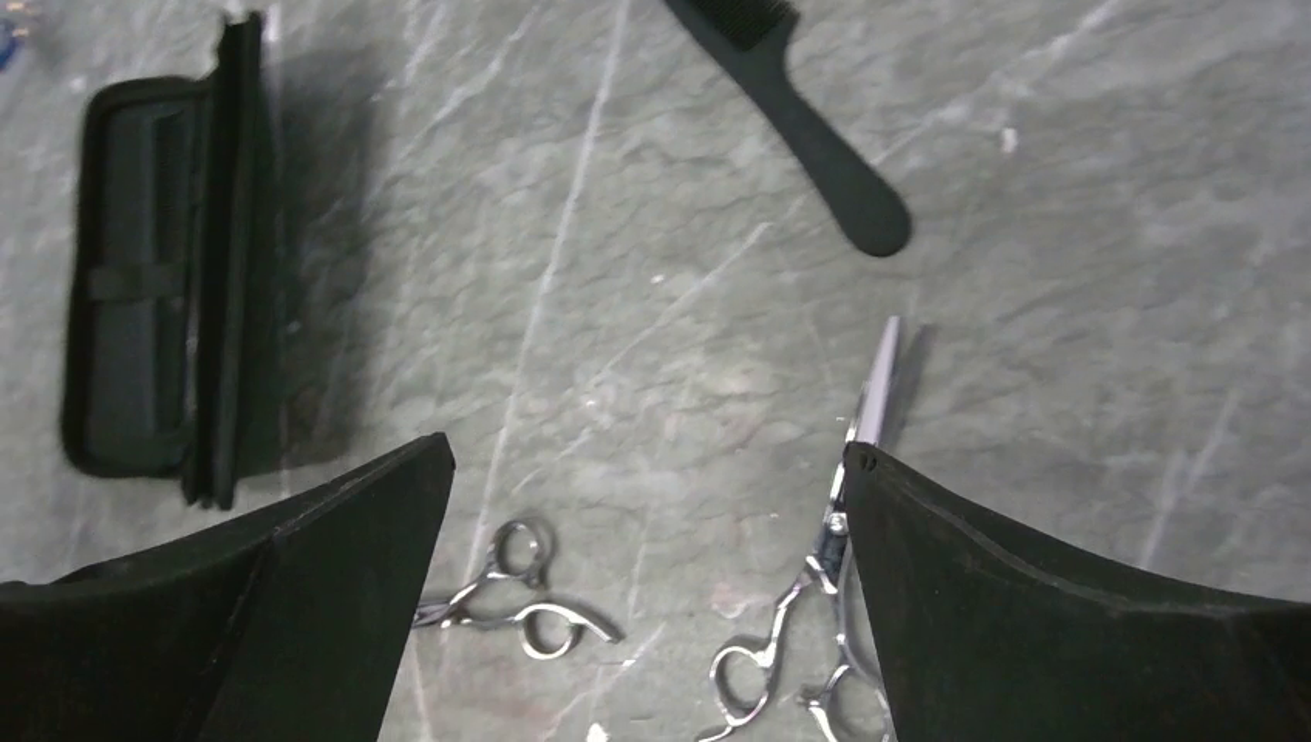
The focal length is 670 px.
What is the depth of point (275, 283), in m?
0.346
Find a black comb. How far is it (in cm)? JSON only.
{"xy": [744, 34], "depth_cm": 25.1}
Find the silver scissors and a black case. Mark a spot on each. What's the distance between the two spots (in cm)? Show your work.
Silver scissors: at (826, 565), depth ≈ 23.2 cm
Black case: at (175, 189), depth ≈ 36.4 cm
Gap in the image plane ≈ 36.5 cm
Depth gap = 36.4 - 23.2 = 13.2 cm
Straight-line distance = √(gap in the image plane² + depth gap²) = √(36.5² + 13.2²) = 38.8 cm
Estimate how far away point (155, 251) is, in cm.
36.8
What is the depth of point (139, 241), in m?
0.375
